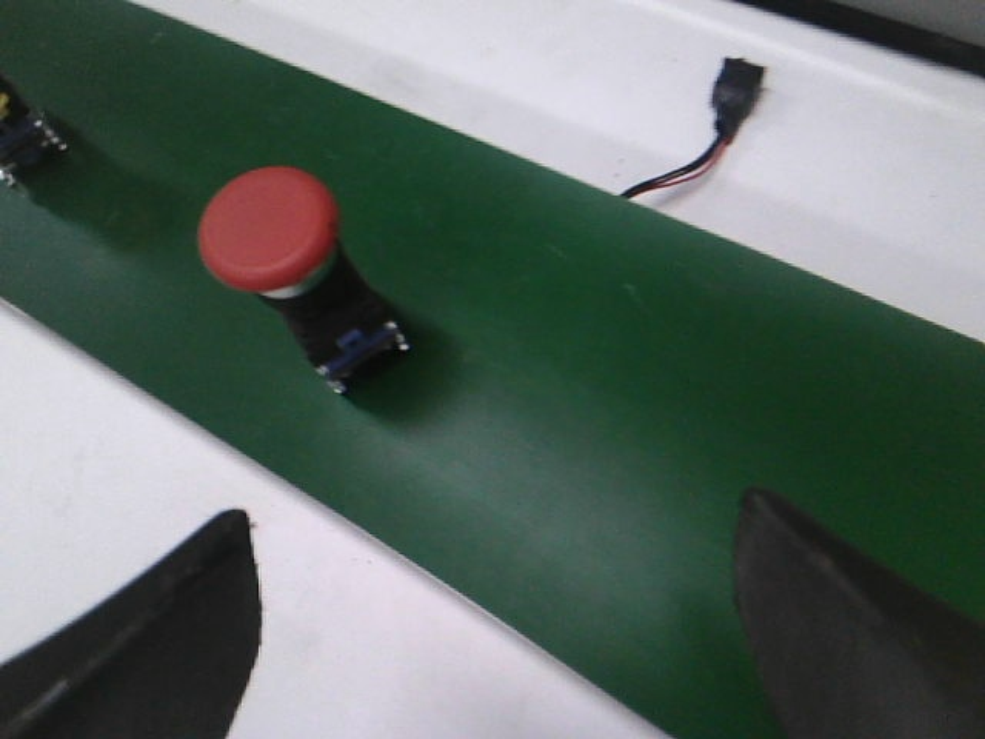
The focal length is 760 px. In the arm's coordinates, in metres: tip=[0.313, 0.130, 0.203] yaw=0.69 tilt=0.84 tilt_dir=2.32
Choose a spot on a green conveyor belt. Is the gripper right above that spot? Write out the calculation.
Green conveyor belt: pixel (617, 368)
Where the gripper would land: (534, 646)
Offset right in the picture ≈ 0.032 m
Offset up in the picture ≈ 0.084 m
Picture right, in the arm's axes = (cos(yaw), sin(yaw)) = (cos(0.69), sin(0.69)) = (0.771, 0.637)
Picture up, in the arm's axes = (-sin(yaw), cos(yaw)) = (-0.637, 0.771)
Move = offset right × picture right + offset up × picture up = 0.032 × (0.771, 0.637) + 0.084 × (-0.637, 0.771) = (-0.029, 0.085) m
Target = tip + move = (0.313, 0.130) + (-0.029, 0.085) = (0.284, 0.215) m
Distance to move = √((-0.029)² + 0.085²) = 0.090 m
Lined up (within 0.02 m)? 0.090 ≥ 0.02, so no
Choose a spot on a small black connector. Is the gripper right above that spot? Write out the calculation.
Small black connector: pixel (736, 88)
Where the gripper would land: (534, 646)
Offset right in the picture ≈ 0.102 m
Offset up in the picture ≈ 0.244 m
Picture right, in the arm's axes = (cos(yaw), sin(yaw)) = (cos(0.69), sin(0.69)) = (0.771, 0.637)
Picture up, in the arm's axes = (-sin(yaw), cos(yaw)) = (-0.637, 0.771)
Move = offset right × picture right + offset up × picture up = 0.102 × (0.771, 0.637) + 0.244 × (-0.637, 0.771) = (-0.077, 0.253) m
Target = tip + move = (0.313, 0.130) + (-0.077, 0.253) = (0.236, 0.383) m
Distance to move = √((-0.077)² + 0.253²) = 0.264 m
Lined up (within 0.02 m)? 0.264 ≥ 0.02, so no
